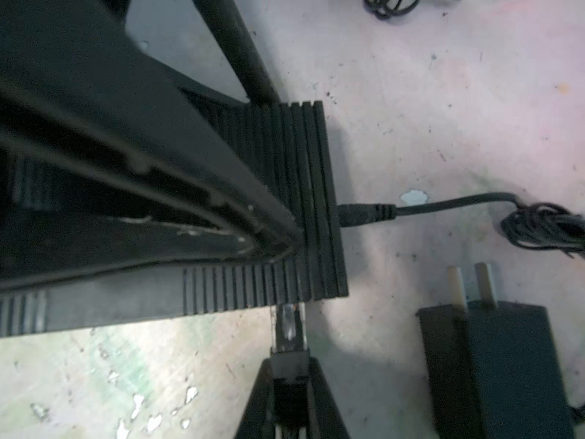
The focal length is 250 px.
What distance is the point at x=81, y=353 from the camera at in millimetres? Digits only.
92
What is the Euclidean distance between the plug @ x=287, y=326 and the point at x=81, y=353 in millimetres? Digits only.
82
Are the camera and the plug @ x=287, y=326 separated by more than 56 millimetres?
Yep
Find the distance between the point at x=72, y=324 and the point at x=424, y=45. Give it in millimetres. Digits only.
188
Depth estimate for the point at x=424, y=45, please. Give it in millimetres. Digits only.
135
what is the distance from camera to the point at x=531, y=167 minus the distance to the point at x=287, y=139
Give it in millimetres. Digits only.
40
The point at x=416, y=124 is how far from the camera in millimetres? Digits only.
126
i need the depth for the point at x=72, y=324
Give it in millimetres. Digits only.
71
